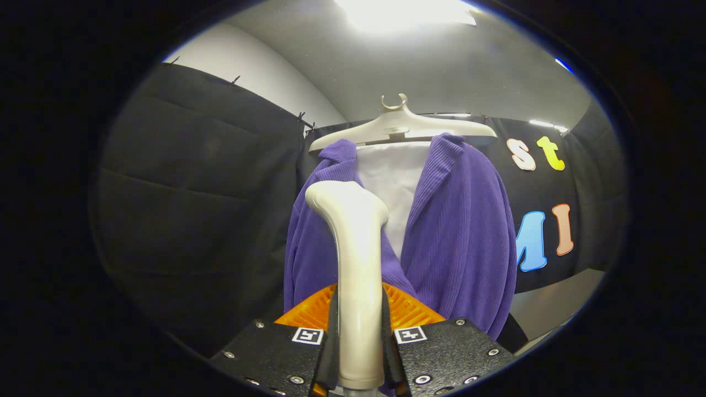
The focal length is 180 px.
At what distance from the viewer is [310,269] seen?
0.795 feet

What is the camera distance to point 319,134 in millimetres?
1079

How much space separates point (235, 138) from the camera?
634mm

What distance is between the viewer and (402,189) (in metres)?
0.250

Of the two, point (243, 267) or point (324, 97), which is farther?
point (324, 97)

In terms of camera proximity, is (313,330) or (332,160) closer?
(313,330)

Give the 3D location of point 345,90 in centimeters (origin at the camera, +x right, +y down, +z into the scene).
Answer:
(-18.9, -179.3, 199.5)

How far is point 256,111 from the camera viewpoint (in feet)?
2.434

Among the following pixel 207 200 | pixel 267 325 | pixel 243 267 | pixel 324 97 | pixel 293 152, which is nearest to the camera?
pixel 267 325

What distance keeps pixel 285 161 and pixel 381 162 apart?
31.79 inches

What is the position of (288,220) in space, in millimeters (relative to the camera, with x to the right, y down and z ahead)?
(-348, 89, 849)

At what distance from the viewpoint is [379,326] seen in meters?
0.087

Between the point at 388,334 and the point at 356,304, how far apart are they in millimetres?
35

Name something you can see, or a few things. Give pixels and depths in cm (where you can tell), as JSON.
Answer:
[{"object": "pale plastic hanger", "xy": [403, 127]}, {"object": "white panel", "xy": [394, 176], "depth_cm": 26.5}]

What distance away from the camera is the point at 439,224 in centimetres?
20.7

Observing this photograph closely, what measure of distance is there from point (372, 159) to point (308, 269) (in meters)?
0.218

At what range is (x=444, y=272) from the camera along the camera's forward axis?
0.187 m

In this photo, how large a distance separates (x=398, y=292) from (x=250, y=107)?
1084 millimetres
